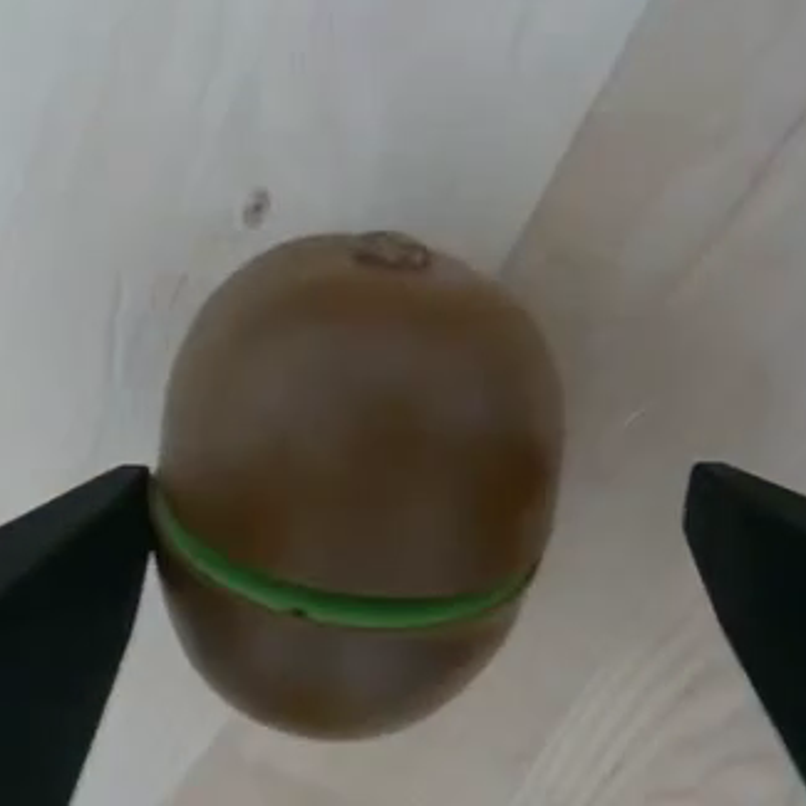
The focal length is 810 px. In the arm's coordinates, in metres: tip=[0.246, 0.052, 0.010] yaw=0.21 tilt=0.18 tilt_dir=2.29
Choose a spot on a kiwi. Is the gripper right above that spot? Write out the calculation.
Kiwi: pixel (360, 477)
Where the gripper would land: (427, 507)
Error right in the picture ≈ -0.007 m
Error up in the picture ≈ 0.012 m
Picture right, in the arm's axes = (cos(yaw), sin(yaw)) = (cos(0.21), sin(0.21)) = (0.978, 0.208)
Picture up, in the arm's axes = (-sin(yaw), cos(yaw)) = (-0.208, 0.978)
Move = error right × picture right + error up × picture up = -0.007 × (0.978, 0.208) + 0.012 × (-0.208, 0.978) = (-0.009, 0.010) m
Goal = tip + move = (0.246, 0.052) + (-0.009, 0.010) = (0.237, 0.062) m
Length of the move = √((-0.009)² + 0.010²) = 0.013 m
Lined up (within 0.02 m)? 0.013 < 0.02, so yes
